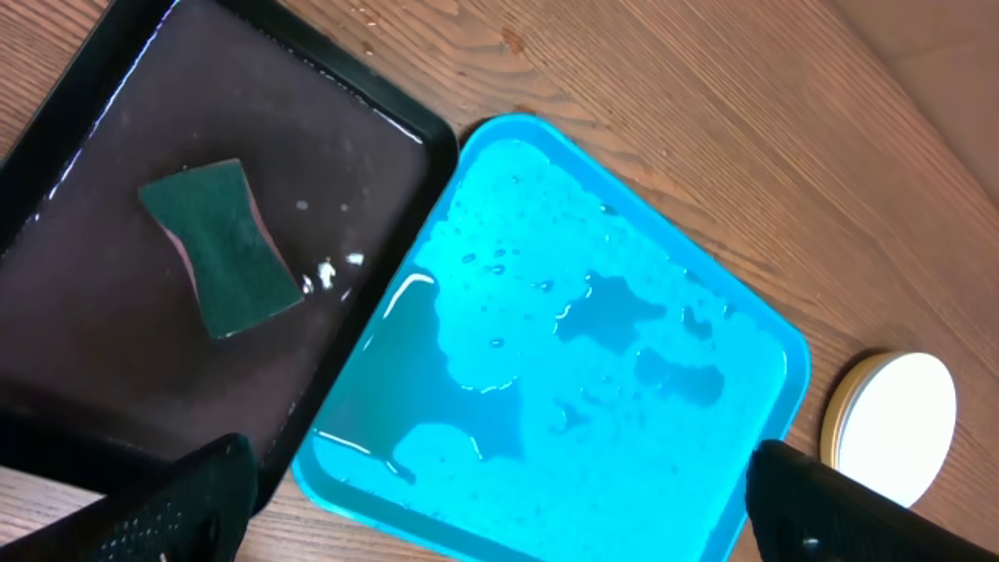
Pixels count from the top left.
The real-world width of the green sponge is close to 4.5 cm.
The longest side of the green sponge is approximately 8.9 cm.
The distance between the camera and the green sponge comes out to 27.0 cm.
